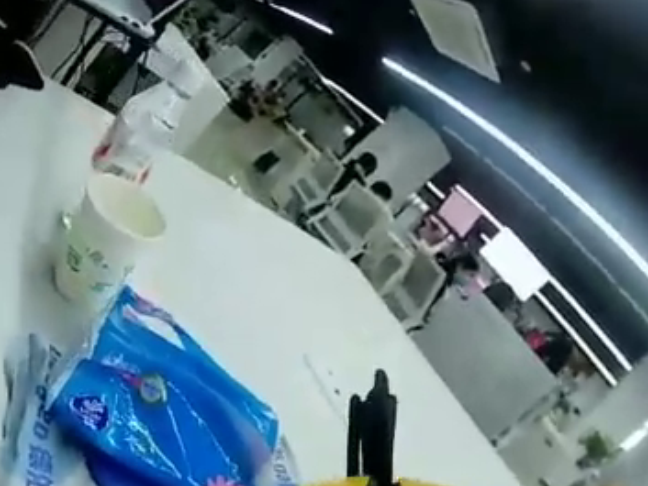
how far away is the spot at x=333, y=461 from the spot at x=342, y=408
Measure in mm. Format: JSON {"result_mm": 73}
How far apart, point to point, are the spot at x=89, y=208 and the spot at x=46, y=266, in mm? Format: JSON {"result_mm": 52}
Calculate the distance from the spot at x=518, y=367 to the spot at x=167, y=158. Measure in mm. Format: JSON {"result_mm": 1149}
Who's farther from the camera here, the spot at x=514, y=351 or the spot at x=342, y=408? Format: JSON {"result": "spot at x=514, y=351"}
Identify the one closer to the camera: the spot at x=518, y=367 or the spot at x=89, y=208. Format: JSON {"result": "spot at x=89, y=208"}
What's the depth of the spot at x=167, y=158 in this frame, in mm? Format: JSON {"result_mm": 517}
